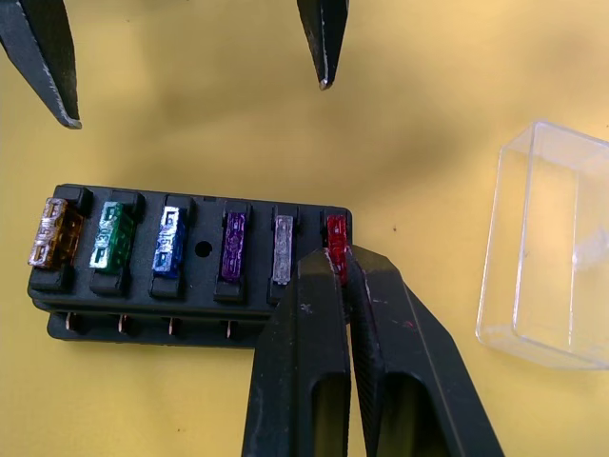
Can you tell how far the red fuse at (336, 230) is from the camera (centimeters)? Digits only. 10.8
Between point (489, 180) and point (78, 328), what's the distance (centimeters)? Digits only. 16.5
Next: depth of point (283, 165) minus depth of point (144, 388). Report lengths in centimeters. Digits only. 3.3
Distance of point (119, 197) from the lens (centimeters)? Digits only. 10.9
